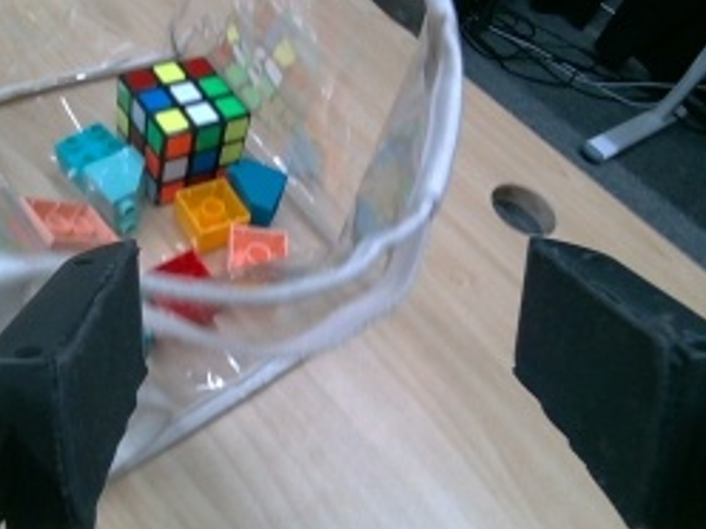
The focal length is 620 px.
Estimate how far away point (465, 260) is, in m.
0.397
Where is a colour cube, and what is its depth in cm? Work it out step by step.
Pixel: (183, 115)
Edge pixels: (159, 65), (208, 177)
Apparent size = √((208 - 159)² + (177 - 65)²) = 122 px
Actual size ≈ 6.9 cm
Distance from the camera = focal length × actual size / apparent size = 620 × 6.9 / 122 = 35.1 cm
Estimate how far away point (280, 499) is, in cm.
27.7
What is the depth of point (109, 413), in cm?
7.9
